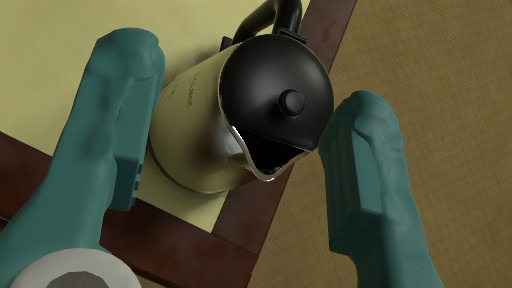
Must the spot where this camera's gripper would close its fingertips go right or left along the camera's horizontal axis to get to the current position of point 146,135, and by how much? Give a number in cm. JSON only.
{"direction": "left", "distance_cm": 1.9}

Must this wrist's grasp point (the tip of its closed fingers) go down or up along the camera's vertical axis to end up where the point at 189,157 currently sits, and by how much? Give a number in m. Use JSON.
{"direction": "down", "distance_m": 0.025}

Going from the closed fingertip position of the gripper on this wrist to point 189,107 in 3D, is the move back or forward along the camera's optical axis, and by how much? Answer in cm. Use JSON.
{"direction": "forward", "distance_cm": 31.1}

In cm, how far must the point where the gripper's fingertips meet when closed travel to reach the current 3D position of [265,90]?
27.5

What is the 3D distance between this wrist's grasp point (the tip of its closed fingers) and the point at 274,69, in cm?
28.5

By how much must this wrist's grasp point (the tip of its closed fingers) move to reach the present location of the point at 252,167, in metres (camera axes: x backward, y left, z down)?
(-0.269, 0.001, 0.031)

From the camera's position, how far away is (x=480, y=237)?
6.751 feet

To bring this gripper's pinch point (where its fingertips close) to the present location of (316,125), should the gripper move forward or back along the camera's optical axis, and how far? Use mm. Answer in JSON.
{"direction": "forward", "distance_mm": 293}

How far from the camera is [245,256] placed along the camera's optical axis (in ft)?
1.890

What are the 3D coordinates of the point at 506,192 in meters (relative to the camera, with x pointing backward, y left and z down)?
(-2.182, -1.169, 0.226)

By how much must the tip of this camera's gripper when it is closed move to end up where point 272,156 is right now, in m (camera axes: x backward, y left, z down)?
(-0.425, -0.022, 0.026)

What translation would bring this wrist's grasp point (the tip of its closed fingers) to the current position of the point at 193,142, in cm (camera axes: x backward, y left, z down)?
(-32.0, 5.7, 1.0)

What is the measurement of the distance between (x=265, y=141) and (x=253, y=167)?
19.8 cm

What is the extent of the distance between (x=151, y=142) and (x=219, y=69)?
0.165 metres

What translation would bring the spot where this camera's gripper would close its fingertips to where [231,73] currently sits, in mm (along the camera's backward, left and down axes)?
(-265, 18, -47)

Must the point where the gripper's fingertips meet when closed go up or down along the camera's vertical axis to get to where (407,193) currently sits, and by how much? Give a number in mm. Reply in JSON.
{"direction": "down", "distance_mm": 23}

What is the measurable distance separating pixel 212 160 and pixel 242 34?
174 millimetres

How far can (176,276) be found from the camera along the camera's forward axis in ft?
1.753

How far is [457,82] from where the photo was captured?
2.147 meters

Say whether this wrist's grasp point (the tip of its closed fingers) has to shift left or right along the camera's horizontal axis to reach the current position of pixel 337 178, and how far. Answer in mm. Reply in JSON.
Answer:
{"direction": "right", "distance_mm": 21}
